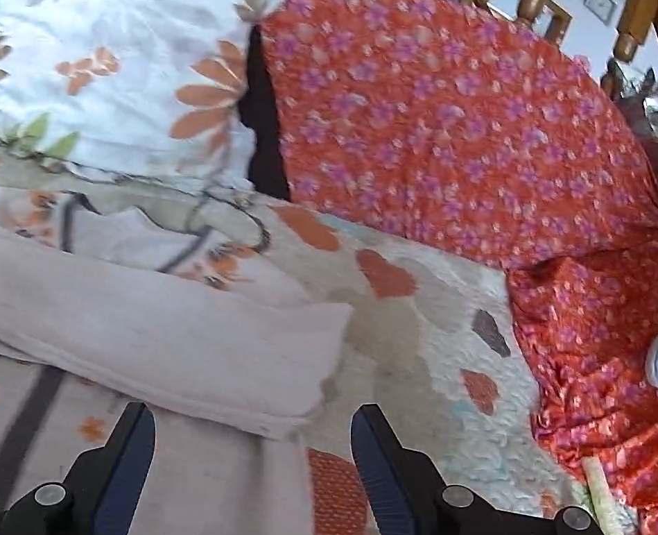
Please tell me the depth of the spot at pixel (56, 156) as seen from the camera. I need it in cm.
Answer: 43.8 centimetres
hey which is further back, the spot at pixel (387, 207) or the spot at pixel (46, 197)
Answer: The spot at pixel (387, 207)
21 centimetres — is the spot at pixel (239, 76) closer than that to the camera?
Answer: No
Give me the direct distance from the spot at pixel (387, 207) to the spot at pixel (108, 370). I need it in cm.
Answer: 49.5 centimetres
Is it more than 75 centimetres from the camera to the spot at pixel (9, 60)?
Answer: No
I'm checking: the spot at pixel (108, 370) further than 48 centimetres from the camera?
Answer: No
